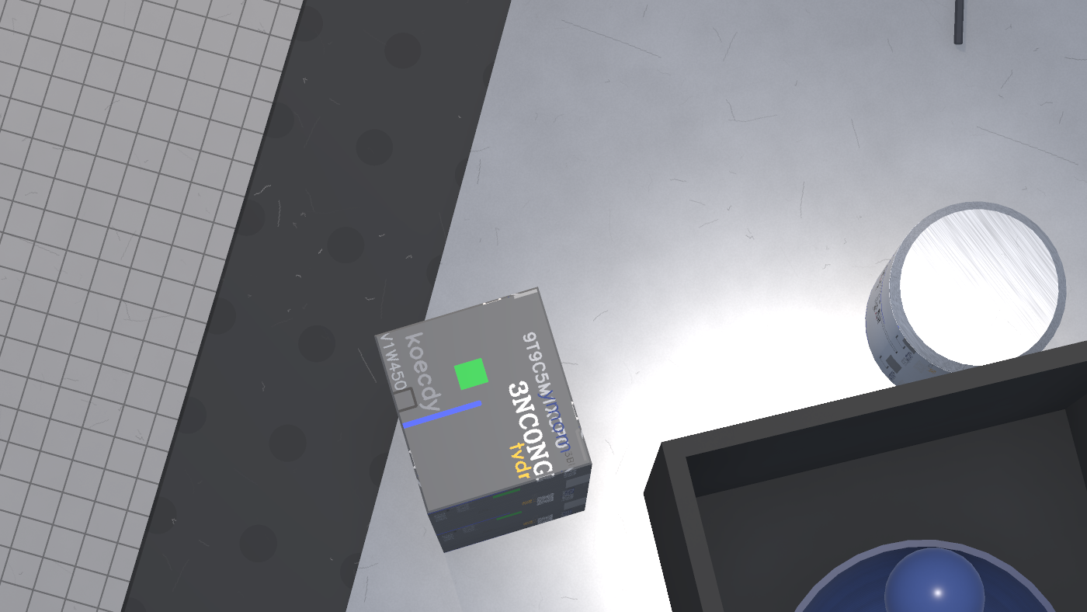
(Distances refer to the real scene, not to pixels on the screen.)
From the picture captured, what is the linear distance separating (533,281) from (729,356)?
9.4 centimetres

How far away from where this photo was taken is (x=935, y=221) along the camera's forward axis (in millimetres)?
1344

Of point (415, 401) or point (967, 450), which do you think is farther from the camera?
point (967, 450)

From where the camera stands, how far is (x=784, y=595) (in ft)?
4.684

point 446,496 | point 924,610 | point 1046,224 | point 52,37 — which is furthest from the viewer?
point 52,37

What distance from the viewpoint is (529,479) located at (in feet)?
4.010

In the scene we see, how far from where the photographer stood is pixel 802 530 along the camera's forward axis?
143.2cm

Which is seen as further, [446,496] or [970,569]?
[970,569]

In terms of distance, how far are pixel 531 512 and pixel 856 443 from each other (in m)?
0.140

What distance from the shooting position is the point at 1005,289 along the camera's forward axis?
1.339m

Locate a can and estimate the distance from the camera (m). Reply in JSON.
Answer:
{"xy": [965, 293], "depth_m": 1.339}

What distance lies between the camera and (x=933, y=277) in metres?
1.340

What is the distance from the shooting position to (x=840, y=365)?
144.6cm

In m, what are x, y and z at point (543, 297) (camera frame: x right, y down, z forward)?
(0.000, -0.004, 1.450)

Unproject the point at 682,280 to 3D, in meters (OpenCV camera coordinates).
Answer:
(0.062, -0.011, 1.451)

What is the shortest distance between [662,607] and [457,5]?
0.949ft

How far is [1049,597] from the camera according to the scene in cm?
142.8

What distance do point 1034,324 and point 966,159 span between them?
14.3 centimetres
